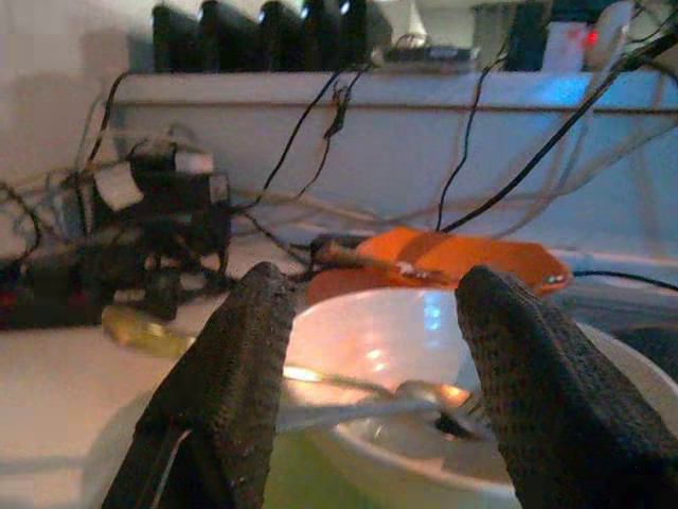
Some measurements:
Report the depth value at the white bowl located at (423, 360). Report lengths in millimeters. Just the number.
246
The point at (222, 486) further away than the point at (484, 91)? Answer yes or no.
No
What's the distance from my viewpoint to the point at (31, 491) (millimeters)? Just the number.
201
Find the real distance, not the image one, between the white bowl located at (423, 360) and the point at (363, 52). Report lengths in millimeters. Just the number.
451
